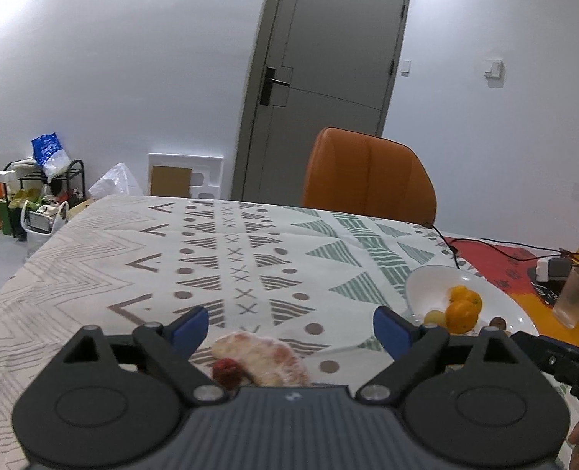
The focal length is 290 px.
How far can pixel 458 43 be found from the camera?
991mm

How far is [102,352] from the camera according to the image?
68 mm

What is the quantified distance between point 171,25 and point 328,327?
5.771ft

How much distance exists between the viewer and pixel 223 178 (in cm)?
169.9

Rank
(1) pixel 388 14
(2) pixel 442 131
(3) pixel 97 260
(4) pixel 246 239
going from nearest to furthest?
(3) pixel 97 260 → (4) pixel 246 239 → (2) pixel 442 131 → (1) pixel 388 14

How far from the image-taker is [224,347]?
8.64 inches

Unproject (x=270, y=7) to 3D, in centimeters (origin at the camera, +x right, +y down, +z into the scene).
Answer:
(-11.3, -133.3, 126.9)

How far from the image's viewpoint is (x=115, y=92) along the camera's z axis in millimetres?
1315

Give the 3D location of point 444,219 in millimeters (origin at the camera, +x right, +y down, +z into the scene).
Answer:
(723, -76, 1194)

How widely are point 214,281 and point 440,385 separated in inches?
10.86

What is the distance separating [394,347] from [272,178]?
1.711 m

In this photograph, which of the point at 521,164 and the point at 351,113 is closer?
the point at 521,164

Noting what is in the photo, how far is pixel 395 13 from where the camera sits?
137.3cm

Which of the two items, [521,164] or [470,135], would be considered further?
[470,135]

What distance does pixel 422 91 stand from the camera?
52.35 inches

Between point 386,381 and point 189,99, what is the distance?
5.659 ft

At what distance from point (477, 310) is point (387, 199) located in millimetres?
647

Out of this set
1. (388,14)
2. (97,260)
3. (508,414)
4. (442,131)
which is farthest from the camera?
(388,14)

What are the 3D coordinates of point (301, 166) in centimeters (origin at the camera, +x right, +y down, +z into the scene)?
(7.4, -43.3, 177.0)

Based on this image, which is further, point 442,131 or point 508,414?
point 442,131

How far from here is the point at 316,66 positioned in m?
1.495

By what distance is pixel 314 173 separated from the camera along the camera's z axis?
72.4cm

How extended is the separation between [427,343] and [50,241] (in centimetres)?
44.2
